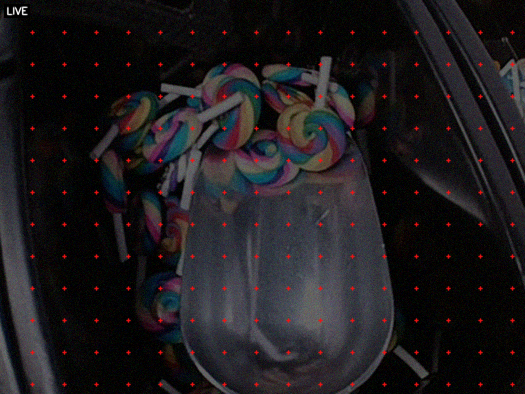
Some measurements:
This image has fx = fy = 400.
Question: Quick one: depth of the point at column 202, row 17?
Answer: 0.112 m

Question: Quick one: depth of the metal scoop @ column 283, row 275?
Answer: 0.117 m

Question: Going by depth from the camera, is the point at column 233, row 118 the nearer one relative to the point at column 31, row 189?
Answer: nope

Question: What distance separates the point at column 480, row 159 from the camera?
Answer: 0.086 m

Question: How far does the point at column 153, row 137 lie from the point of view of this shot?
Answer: 0.141 m

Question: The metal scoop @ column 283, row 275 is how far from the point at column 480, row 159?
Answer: 0.064 m

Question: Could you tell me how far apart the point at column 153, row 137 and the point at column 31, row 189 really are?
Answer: 0.064 m

